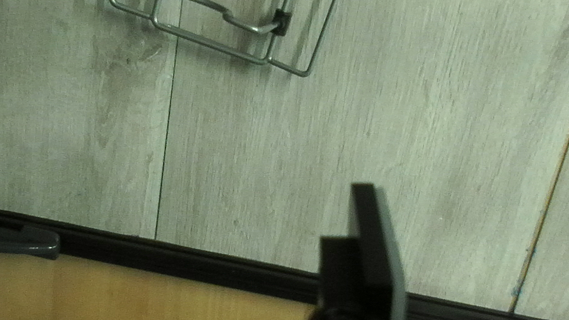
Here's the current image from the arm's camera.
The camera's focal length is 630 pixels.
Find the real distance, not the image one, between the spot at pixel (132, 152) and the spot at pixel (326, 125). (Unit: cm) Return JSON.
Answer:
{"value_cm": 16}
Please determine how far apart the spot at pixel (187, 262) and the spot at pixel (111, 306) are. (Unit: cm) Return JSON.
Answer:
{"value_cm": 9}
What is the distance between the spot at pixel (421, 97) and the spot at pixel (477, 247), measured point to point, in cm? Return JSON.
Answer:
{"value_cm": 13}
